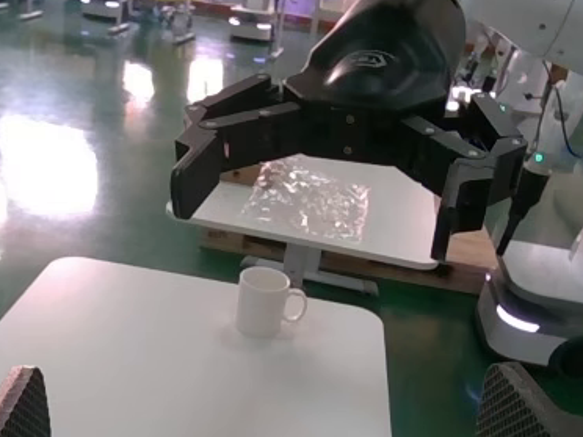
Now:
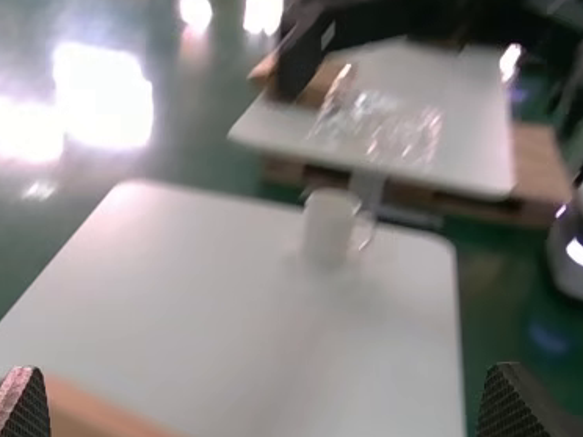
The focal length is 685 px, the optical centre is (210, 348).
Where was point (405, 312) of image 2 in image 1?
[341, 379]
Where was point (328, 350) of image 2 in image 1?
[267, 418]
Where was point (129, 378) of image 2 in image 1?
out of view
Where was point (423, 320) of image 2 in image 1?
[359, 386]
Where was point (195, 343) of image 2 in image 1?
[134, 414]
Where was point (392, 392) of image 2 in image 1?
out of view
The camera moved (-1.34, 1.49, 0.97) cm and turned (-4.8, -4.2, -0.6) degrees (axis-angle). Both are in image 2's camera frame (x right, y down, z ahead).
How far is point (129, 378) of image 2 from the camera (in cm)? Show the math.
In image 1: out of view, so can't triangulate
Estimated depth ≈ 82.3 cm
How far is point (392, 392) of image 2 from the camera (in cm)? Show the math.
In image 1: out of view, so can't triangulate
Estimated depth ≈ 82.5 cm
